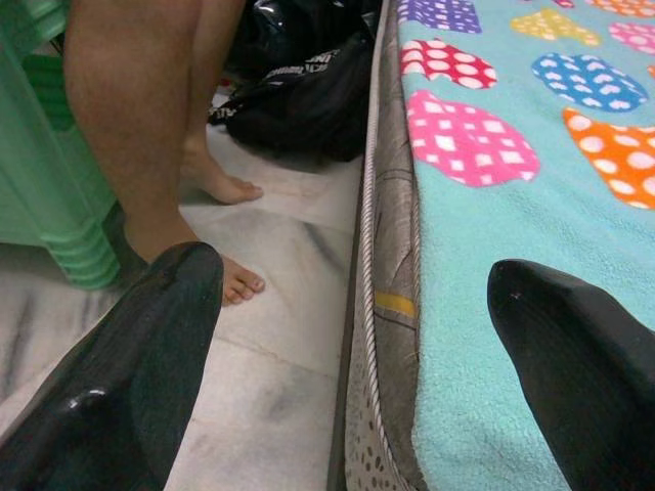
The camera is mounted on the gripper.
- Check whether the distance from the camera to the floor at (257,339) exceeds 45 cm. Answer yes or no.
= yes
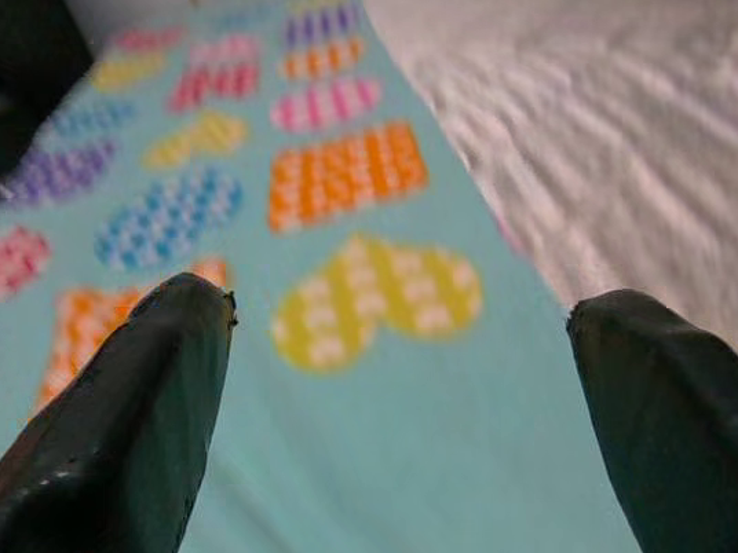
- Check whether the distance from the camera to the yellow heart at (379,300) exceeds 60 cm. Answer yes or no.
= no
